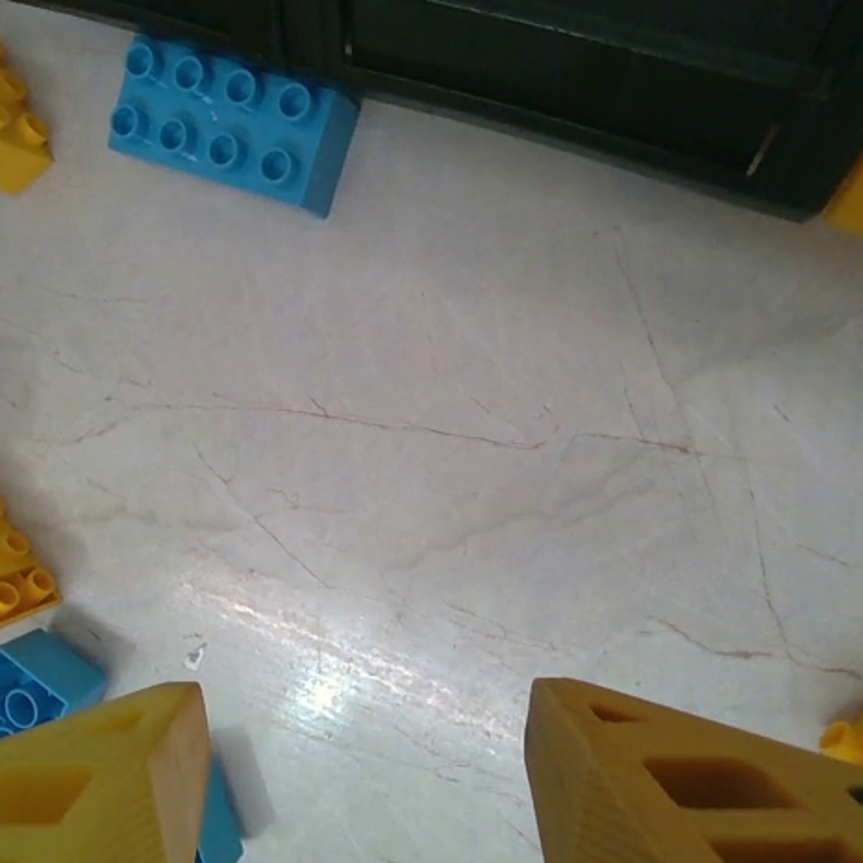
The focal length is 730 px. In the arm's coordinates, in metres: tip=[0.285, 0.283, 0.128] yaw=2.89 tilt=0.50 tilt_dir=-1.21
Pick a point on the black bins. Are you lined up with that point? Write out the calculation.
Black bins: at (565, 76)
Where the gripper would land: (487, 551)
Gap right in the image ≈ 0.022 m
Gap up in the image ≈ 0.107 m
Image right, in the arm's axes = (cos(yaw), sin(yaw)) = (cos(2.89), sin(2.89)) = (-0.969, 0.249)
Image up, in the arm's axes = (-sin(yaw), cos(yaw)) = (-0.249, -0.969)
Move = gap right × image right + gap up × image up = 0.022 × (-0.969, 0.249) + 0.107 × (-0.249, -0.969) = (-0.048, -0.098) m
New position = tip + move = (0.285, 0.283) + (-0.048, -0.098) = (0.237, 0.185) m
Length of the move = √((-0.048)² + (-0.098)²) = 0.109 m
Lined up (within 0.02 m)? 0.109 ≥ 0.02, so no
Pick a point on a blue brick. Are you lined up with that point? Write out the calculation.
Blue brick: at (234, 121)
Where the gripper would land: (487, 551)
Gap right in the image ≈ -0.063 m
Gap up in the image ≈ 0.117 m
Image right, in the arm's axes = (cos(yaw), sin(yaw)) = (cos(2.89), sin(2.89)) = (-0.969, 0.249)
Image up, in the arm's axes = (-sin(yaw), cos(yaw)) = (-0.249, -0.969)
Move = gap right × image right + gap up × image up = -0.063 × (-0.969, 0.249) + 0.117 × (-0.249, -0.969) = (0.032, -0.129) m
New position = tip + move = (0.285, 0.283) + (0.032, -0.129) = (0.317, 0.154) m
Length of the move = √(0.032² + (-0.129)²) = 0.133 m
Lined up (within 0.02 m)? 0.133 ≥ 0.02, so no
